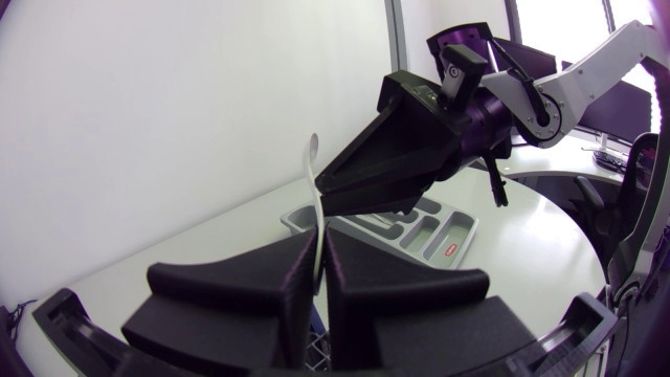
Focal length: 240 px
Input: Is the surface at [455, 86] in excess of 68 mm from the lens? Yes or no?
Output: Yes
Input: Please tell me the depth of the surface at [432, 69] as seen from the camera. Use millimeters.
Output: Roughly 1561 mm
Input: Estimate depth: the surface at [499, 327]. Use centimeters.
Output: Roughly 3 cm
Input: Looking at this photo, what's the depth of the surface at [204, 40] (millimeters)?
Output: Roughly 521 mm
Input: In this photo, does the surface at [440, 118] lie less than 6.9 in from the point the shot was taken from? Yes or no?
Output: Yes
